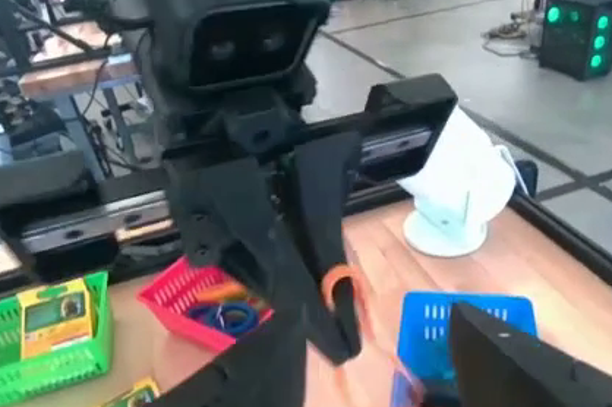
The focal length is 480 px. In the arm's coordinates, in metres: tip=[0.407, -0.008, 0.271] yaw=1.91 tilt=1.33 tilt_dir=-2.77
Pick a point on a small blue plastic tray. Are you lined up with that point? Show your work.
Small blue plastic tray: pixel (425, 331)
Going straight down, the gripper lands: below the image
Offset right in the image ≈ 0.037 m
Offset up in the image ≈ 0.251 m
Image right, in the arm's axes = (cos(yaw), sin(yaw)) = (cos(1.91), sin(1.91)) = (-0.333, 0.943)
Image up, in the arm's axes = (-sin(yaw), cos(yaw)) = (-0.943, -0.333)
Move = offset right × image right + offset up × image up = 0.037 × (-0.333, 0.943) + 0.251 × (-0.943, -0.333) = (-0.249, -0.049) m
Goal = tip + move = (0.407, -0.008) + (-0.249, -0.049) = (0.158, -0.057) m
Distance to move = √((-0.249)² + (-0.049)²) = 0.254 m
Lined up (within 0.02 m)? 0.254 ≥ 0.02, so no
